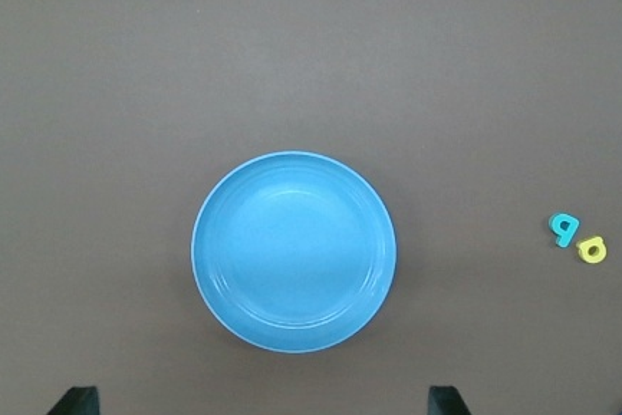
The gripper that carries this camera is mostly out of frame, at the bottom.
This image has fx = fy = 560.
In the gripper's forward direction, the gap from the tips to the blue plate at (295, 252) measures 15.4 inches.
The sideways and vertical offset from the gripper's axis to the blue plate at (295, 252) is 0.2 inches to the right and 1.4 inches down.
